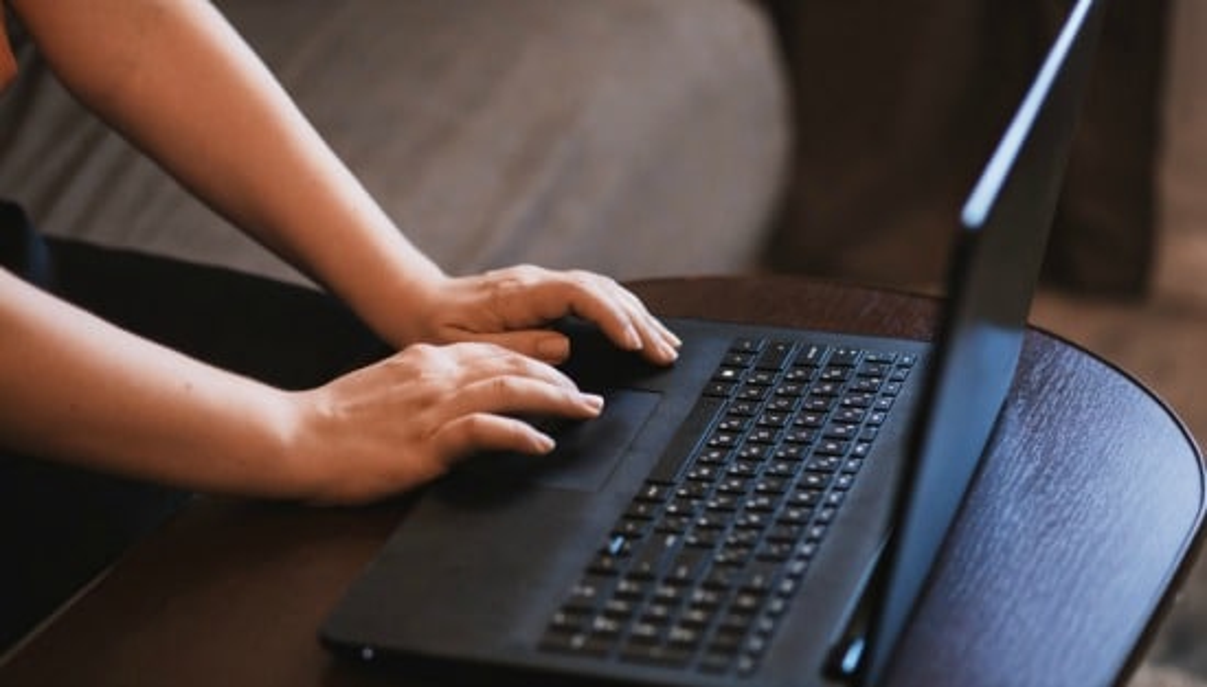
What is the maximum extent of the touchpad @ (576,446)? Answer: approximately 0.12 meters
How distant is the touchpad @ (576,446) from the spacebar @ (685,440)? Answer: approximately 0.07 meters
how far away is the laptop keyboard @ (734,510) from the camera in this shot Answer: approximately 1.57 meters
